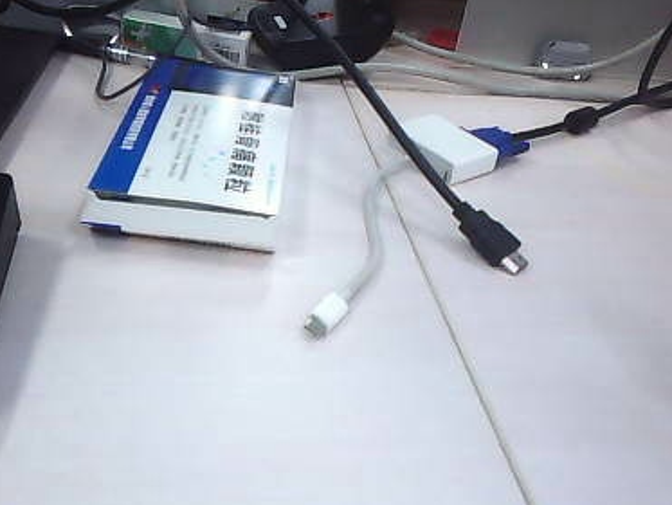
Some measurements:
The z-distance from the camera to the booklet near 191,157 is 443 millimetres.
The z-distance from the camera to point 317,276 is 396 millimetres.
The z-distance from the camera to point 72,105 is 512 millimetres.
The z-distance from the camera to point 184,341 is 341 millimetres.
The z-distance from the camera to point 280,64 is 593 millimetres.
The z-distance from the camera to point 330,466 is 297 millimetres.
The range from the camera to point 195,58 is 570 millimetres.
The estimated depth of point 321,498 from the camera is 284 millimetres.
